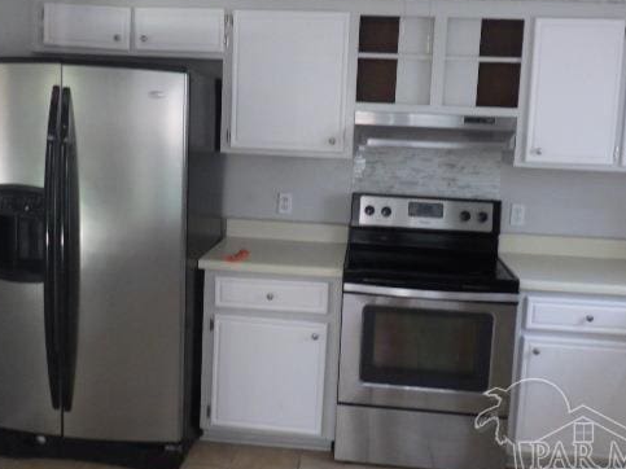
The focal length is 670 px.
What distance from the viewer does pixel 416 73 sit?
311 cm

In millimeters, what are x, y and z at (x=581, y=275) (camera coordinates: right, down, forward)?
(1142, 172, 2898)

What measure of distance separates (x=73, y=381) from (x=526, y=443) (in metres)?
1.92

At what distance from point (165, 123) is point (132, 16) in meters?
0.83

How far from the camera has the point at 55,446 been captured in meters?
2.83

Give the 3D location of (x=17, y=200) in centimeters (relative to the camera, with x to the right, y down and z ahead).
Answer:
(-118, -14, 262)

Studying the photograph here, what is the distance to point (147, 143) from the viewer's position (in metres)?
2.58

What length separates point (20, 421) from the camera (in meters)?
2.81

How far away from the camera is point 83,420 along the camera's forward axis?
2782mm

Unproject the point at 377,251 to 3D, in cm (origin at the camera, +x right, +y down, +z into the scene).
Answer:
(31, 8, 323)

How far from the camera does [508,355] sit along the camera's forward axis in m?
2.79

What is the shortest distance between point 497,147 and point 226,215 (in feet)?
4.53

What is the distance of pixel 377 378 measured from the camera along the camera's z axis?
2.86 meters

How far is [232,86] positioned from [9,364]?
155 centimetres

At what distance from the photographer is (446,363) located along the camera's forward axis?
2.83 m

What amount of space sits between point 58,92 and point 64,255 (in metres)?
0.64

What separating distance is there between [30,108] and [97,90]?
0.28m

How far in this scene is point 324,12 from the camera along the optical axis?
300 cm
